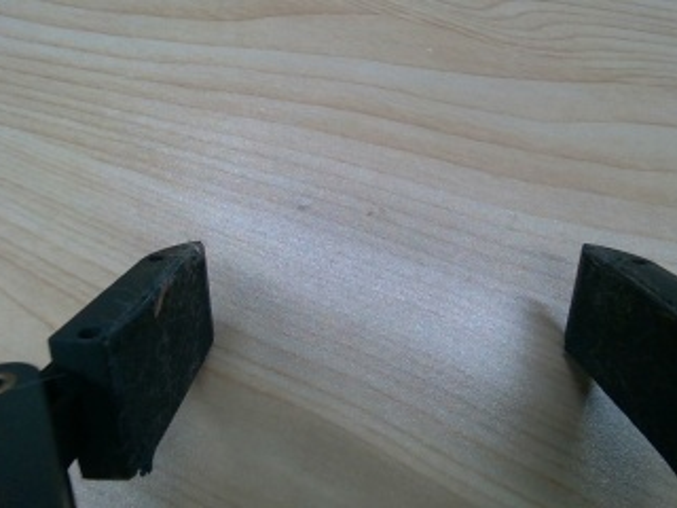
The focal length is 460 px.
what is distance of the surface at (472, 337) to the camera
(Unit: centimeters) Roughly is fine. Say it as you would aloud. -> ten centimetres
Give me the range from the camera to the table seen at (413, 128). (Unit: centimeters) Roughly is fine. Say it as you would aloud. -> thirteen centimetres
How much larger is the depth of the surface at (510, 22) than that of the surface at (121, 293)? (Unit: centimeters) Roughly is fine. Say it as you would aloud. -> eight centimetres
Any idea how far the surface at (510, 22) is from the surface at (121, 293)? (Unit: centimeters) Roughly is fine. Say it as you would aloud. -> fourteen centimetres
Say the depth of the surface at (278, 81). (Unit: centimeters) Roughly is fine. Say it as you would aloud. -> fourteen centimetres
